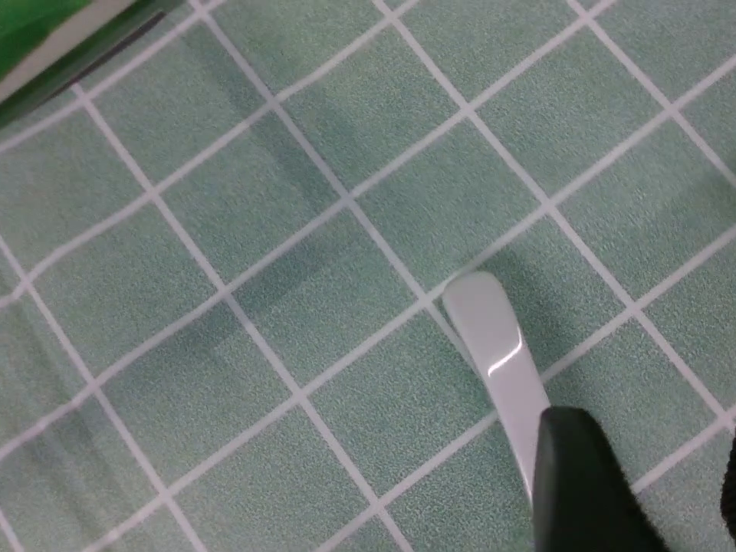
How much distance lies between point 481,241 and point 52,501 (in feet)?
0.480

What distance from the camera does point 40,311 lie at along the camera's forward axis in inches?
8.38

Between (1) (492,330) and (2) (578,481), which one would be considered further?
(1) (492,330)

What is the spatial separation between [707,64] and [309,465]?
0.167m

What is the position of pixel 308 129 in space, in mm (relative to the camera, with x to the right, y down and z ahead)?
(-18, -45, 214)

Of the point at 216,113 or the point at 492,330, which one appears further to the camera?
the point at 216,113

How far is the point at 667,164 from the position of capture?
20.2 cm

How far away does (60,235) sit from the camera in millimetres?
215

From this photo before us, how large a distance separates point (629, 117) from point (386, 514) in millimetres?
136

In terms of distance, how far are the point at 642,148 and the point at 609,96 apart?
19mm

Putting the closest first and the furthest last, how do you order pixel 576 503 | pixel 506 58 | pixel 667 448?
pixel 576 503
pixel 667 448
pixel 506 58

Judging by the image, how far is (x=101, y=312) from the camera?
21.1 centimetres

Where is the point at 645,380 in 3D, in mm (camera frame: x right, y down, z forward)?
(79, 30, 194)

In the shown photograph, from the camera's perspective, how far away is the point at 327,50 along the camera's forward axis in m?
0.218

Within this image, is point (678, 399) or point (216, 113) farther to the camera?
point (216, 113)

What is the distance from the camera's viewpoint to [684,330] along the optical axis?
0.195 m

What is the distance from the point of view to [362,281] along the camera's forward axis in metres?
0.206

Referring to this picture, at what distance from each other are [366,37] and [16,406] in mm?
153

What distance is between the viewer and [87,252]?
0.702 ft

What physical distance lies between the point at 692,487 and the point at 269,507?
0.118 m

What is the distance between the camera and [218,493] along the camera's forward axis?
20.0 cm

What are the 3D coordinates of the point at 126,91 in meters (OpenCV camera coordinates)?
(-0.075, -0.058, 0.221)

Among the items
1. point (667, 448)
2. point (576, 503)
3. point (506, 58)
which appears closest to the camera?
point (576, 503)
